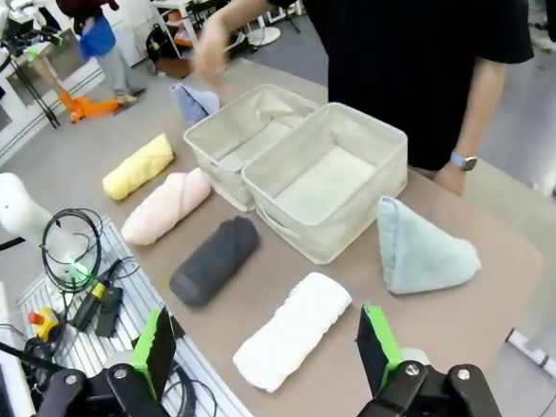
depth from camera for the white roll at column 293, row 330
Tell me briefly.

52.4 cm or so.

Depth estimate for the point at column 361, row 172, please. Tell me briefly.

77.0 cm.

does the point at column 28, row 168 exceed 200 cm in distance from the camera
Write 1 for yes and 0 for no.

1

